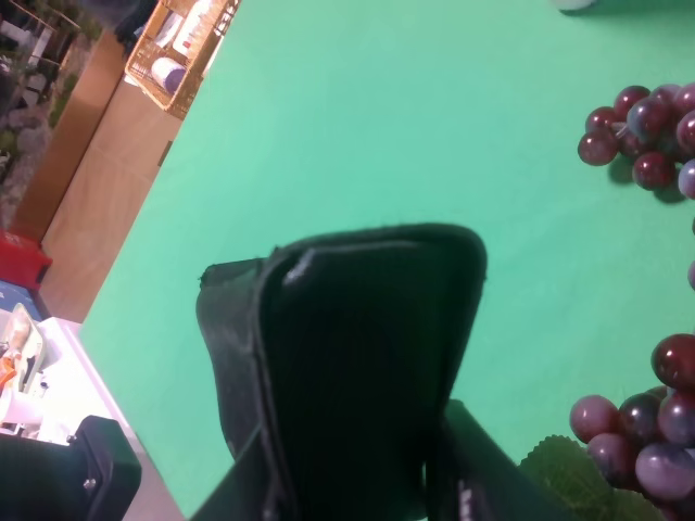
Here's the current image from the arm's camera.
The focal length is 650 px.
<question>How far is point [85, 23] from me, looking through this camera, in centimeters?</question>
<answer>305 cm</answer>
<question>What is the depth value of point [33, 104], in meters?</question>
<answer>3.02 m</answer>
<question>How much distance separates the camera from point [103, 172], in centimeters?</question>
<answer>284 cm</answer>
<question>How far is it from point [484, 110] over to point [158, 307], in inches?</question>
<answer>14 in</answer>
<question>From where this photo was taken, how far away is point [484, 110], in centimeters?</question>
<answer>41 cm</answer>
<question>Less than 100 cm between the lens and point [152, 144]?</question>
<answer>no</answer>
